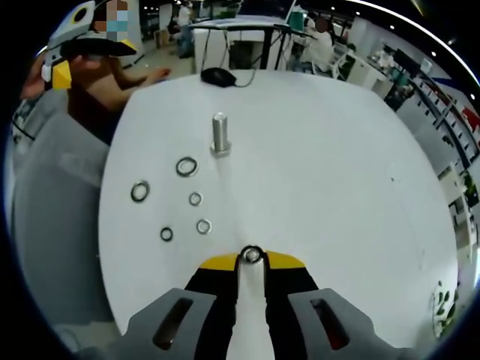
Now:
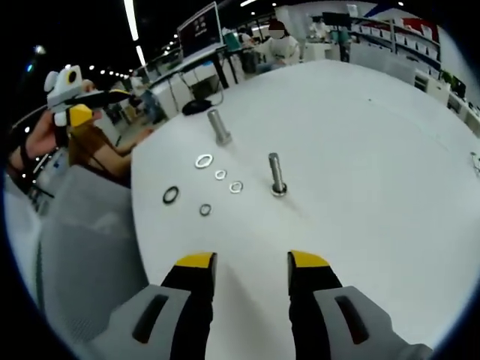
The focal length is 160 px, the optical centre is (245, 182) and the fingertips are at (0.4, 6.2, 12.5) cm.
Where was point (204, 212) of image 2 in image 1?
[164, 237]
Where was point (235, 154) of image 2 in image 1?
[224, 178]
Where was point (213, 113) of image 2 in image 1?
[220, 121]
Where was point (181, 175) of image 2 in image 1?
[158, 171]
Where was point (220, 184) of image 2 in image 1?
[191, 211]
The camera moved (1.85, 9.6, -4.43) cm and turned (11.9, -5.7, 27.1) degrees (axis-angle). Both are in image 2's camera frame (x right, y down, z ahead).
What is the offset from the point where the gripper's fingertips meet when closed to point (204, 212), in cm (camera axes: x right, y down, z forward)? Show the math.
Same point in image 1: (164, 237)
Lens distortion: too large to triangulate
Depth: about 20.2 cm
Right of the camera: about -5.4 cm
Down from the camera: about 3.9 cm
From the fingertips = (right, down, depth) - fingertips = (-5.4, 3.9, 20.2) - (0.4, 6.2, 12.5) = (-5.8, -2.3, 7.7) cm
If I closed now, would that point be between the fingertips? no
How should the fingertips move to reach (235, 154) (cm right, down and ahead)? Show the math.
Same point in image 1: (224, 178)
Lens distortion: small
Without the rotation = (224, 178) rotated by (-11.9, 5.7, -27.1) degrees = (248, 217)
Disparity in y = 217 - 154 = 63 px
Pixels from centre = 217 - 182 = 35 px
Depth = (focal length * move down - pixels from centre * move ahead) / disparity = (160 * 9.6 - 35 * (-4.43)) / 63 = (1536 - (-155.05)) / 63 = 1691.05 / 63 = 26.8 cm
Right of the camera: about -1.7 cm
Down from the camera: about -4.9 cm
From the fingertips = (right, down, depth) - fingertips = (-1.7, -4.9, 26.8) - (0.4, 6.2, 12.5) = (-2.1, -11.1, 14.3) cm
If I closed now, would that point be between the fingertips? no
